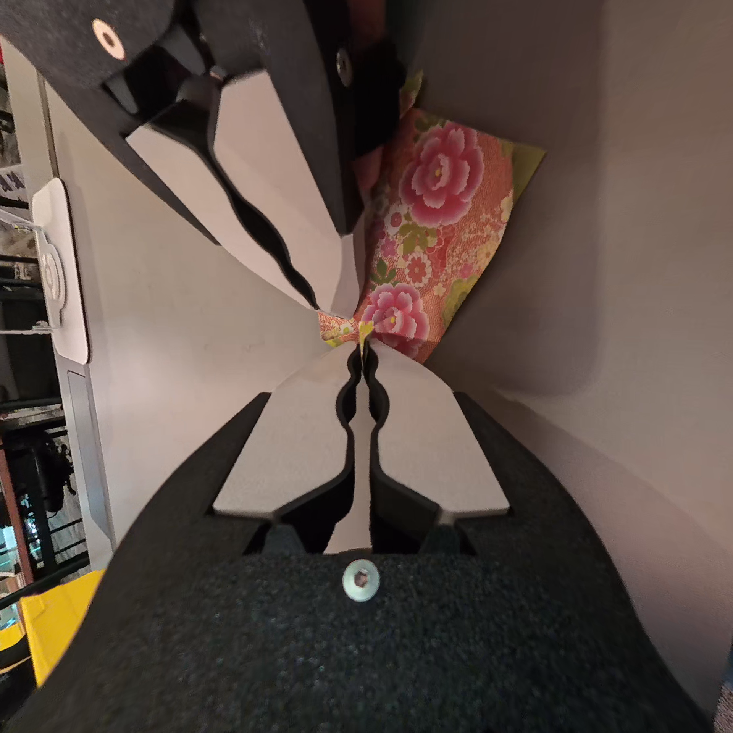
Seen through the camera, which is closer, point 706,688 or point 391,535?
point 706,688

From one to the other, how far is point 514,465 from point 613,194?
8.5cm

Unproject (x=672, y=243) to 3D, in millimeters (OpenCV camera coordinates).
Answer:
(84, -34, 84)

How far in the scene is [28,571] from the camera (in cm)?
171.2

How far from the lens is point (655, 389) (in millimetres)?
91

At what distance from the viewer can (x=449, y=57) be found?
11.0cm

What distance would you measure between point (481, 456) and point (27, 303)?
1904 mm

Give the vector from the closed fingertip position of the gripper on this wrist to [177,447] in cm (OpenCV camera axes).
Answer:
(-17.5, 8.5, 14.3)

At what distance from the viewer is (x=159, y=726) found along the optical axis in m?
0.036

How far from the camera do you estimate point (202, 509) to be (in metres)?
0.063

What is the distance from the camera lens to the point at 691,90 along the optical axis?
79 mm

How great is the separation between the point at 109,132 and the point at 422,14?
11.6 cm

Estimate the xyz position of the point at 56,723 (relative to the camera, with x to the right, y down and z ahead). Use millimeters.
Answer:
(-38, 44, 38)

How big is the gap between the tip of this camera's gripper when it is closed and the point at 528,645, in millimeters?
114

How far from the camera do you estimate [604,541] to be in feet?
0.338

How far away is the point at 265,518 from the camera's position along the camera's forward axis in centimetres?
6.2

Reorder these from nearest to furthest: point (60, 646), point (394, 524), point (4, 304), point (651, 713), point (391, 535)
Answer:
point (651, 713) → point (394, 524) → point (391, 535) → point (60, 646) → point (4, 304)

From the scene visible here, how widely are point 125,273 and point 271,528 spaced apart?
342 mm

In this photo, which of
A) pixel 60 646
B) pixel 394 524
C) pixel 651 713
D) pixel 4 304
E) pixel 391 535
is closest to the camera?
pixel 651 713

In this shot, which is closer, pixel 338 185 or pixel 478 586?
pixel 478 586

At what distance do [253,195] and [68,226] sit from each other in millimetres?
437

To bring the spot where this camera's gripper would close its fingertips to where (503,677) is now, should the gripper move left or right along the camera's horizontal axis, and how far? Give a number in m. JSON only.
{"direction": "right", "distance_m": 0.019}

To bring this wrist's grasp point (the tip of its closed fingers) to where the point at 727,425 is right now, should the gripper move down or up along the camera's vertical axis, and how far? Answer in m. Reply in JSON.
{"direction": "down", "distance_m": 0.026}

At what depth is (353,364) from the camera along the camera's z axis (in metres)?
0.111

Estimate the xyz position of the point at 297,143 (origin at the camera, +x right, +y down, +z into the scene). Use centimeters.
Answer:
(-1.6, -5.2, 7.2)

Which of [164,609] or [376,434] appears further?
[376,434]

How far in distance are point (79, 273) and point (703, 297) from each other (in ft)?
1.757
